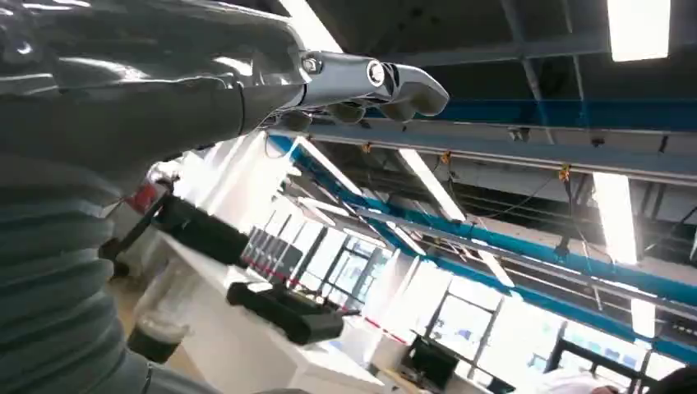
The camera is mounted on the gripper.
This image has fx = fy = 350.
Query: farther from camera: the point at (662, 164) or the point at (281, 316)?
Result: point at (662, 164)
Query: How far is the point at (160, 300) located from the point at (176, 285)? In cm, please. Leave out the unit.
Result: 6.3
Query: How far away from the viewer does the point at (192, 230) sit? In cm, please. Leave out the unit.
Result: 101.5
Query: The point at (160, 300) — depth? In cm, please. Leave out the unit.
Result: 111.3
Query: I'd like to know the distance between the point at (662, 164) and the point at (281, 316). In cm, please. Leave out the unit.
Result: 244.9
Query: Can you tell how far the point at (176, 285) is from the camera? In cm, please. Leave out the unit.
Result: 114.3
